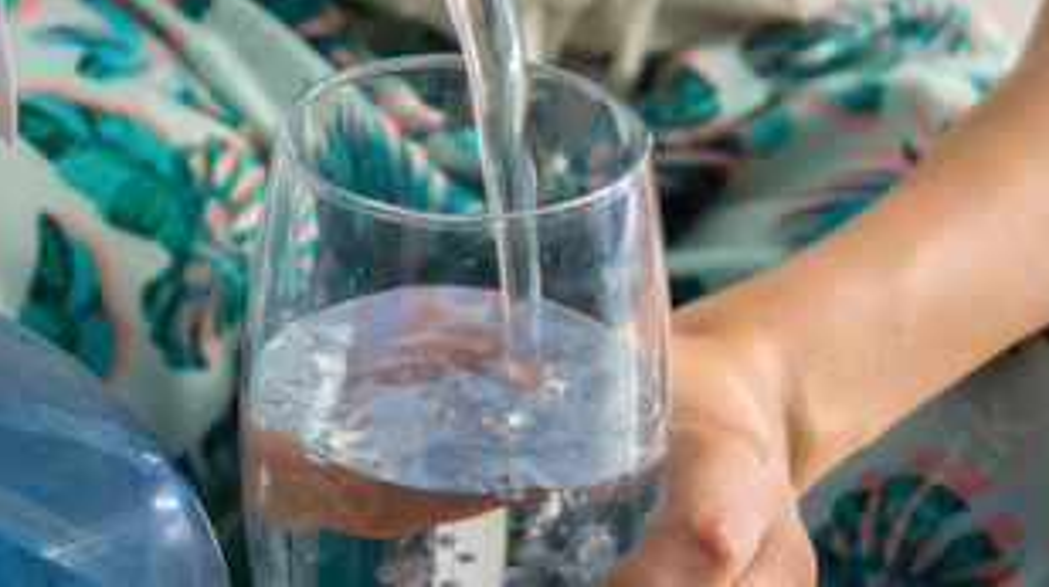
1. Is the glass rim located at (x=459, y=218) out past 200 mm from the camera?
yes
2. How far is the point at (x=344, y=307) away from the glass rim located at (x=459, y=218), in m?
It's about 0.034 m.
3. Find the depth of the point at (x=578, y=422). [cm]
I'd estimate 52.1 cm.
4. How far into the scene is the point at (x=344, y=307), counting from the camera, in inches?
20.7 in from the camera.
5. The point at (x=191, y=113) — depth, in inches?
About 28.4 in from the camera.
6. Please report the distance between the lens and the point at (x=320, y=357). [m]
Approximately 0.530 m.
